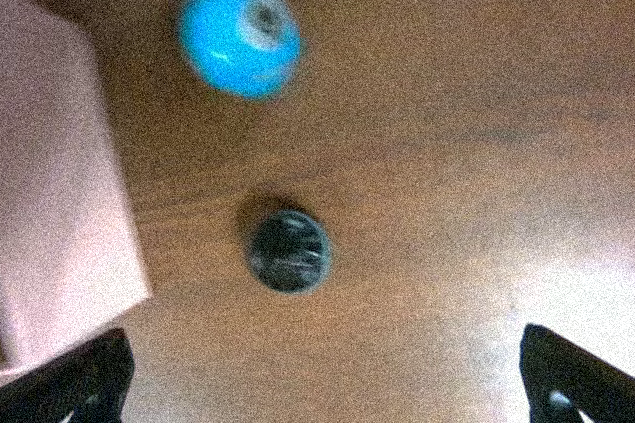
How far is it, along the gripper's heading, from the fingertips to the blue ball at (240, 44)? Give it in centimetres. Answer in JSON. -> {"estimate_cm": 13.0}
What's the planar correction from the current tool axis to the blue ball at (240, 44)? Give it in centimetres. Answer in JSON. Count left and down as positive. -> {"left_cm": 3.7, "down_cm": -6.8}
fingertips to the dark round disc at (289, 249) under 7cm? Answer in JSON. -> {"estimate": false}
